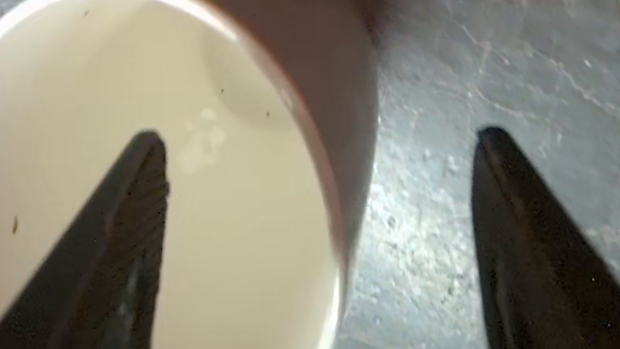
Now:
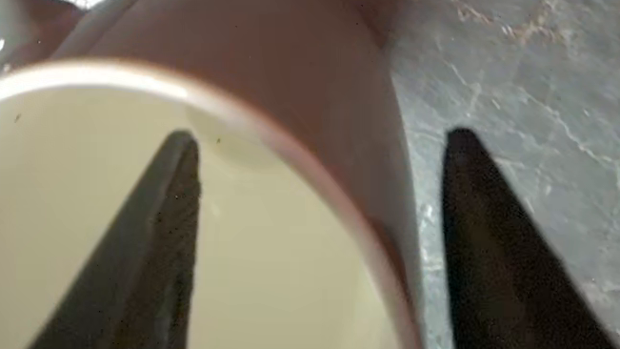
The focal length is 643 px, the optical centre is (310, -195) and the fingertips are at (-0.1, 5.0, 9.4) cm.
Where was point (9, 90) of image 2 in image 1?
out of view
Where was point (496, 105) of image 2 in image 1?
[505, 61]
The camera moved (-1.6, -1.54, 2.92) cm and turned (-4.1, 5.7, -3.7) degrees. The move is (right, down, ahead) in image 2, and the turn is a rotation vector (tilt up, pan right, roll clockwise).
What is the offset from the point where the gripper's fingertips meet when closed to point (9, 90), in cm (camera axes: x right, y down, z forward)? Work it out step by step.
In image 1: out of view, so can't triangulate
Estimated depth ≈ 8.7 cm
Right of the camera ≈ -4.1 cm
Down from the camera ≈ 3.6 cm
From the fingertips = (right, down, depth) - fingertips = (-4.1, 3.6, 8.7) - (-0.1, 5.0, 9.4) = (-4.0, -1.4, -0.7) cm
Between the fingers? maybe
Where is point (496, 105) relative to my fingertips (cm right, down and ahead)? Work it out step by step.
In image 1: (505, 61)
Lens distortion: small
With the camera's turn undone = (505, 61) rotated by (4.1, -5.7, 3.7) degrees = (418, 13)
Shift in y = 13 - 105 = -92 px
Pixels from centre = 13 - (-195) = 208 px
Depth = (focal length · move down - pixels from centre · move ahead) / shift = (643 · (-1.54) - 208 · 2.92) / (-92) = (-990.22 - 607.36) / (-92) = -1597.58 / (-92) = 17.4 cm
Right of the camera ≈ 5.1 cm
Down from the camera ≈ 7.6 cm
From the fingertips = (right, down, depth) - fingertips = (5.1, 7.6, 17.4) - (-0.1, 5.0, 9.4) = (5.2, 2.6, 8.0) cm
Between the fingers? no
